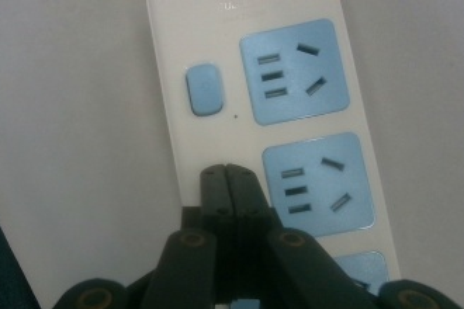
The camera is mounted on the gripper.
> What's the z-distance of the blue button located at (204,89) from the camera? A rough figure will do.
4 inches
> Could a parallel gripper set to 1 inch close around the blue button located at (204,89)?
yep
